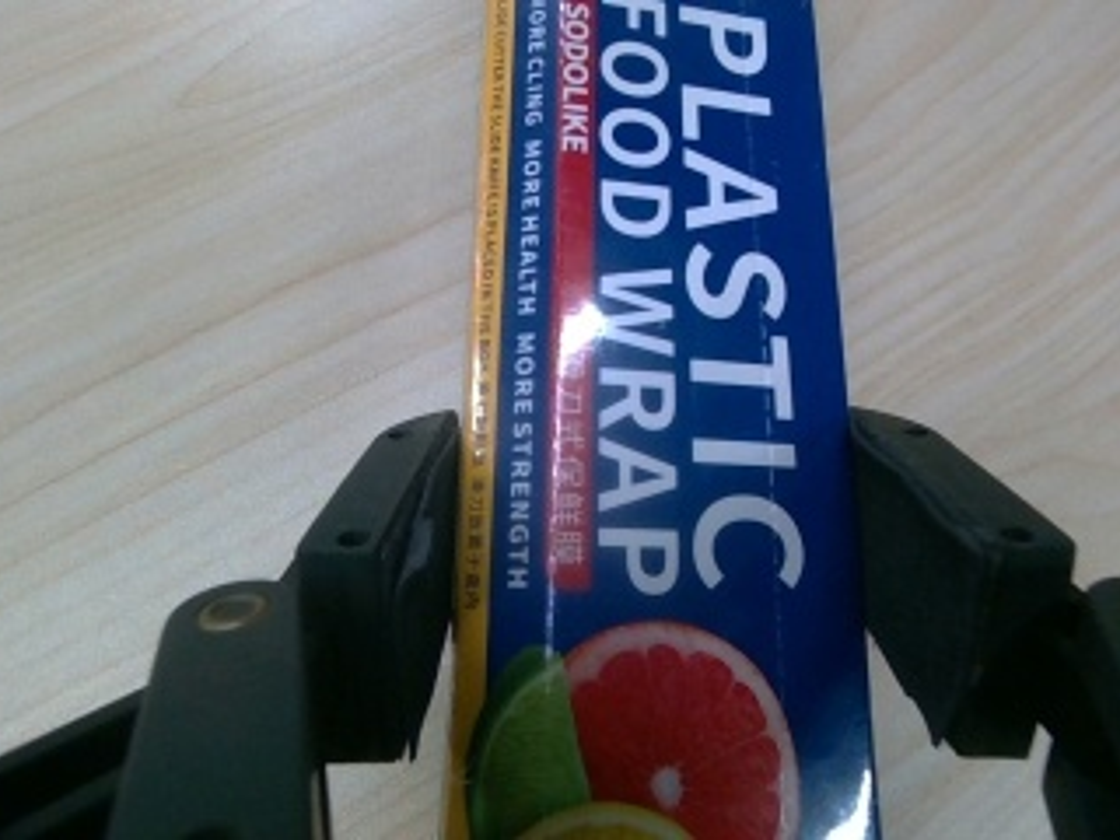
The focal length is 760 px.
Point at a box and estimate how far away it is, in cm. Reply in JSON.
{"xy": [663, 712], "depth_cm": 8.0}
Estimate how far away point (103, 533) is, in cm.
13.7
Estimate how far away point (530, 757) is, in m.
0.08
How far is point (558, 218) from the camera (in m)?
0.10
